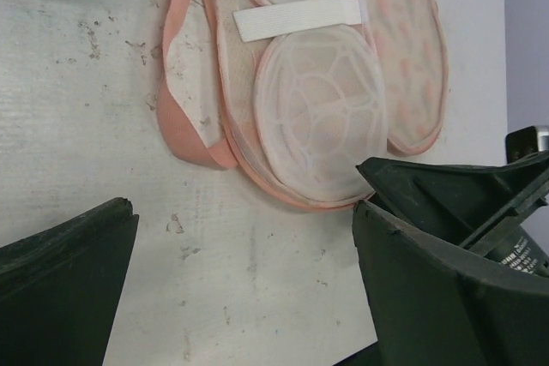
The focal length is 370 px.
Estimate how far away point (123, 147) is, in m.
0.220
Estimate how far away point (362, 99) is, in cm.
35.2
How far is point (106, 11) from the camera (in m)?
0.215
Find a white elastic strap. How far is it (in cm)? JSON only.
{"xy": [296, 19], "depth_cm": 30.9}
